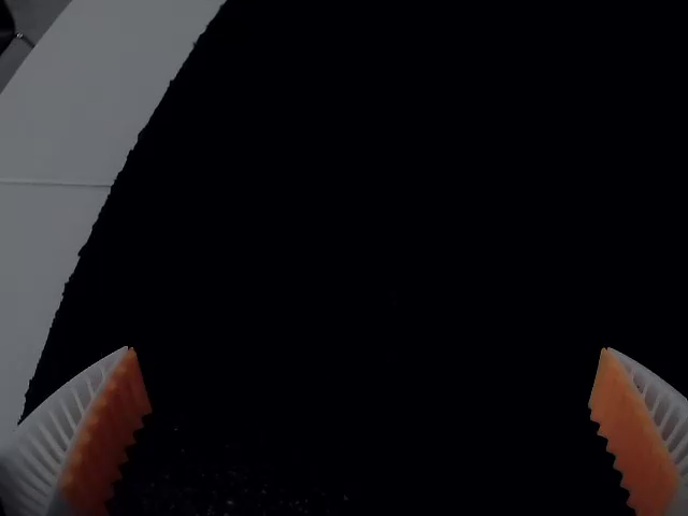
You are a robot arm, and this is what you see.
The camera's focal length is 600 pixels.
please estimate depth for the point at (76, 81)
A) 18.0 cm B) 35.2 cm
B
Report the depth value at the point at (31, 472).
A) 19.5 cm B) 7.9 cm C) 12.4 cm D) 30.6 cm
B
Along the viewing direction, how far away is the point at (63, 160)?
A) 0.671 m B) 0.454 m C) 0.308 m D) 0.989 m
C
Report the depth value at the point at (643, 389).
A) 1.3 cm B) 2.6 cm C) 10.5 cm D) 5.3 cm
C
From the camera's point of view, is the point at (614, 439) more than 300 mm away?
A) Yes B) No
B
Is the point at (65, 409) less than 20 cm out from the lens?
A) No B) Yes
B
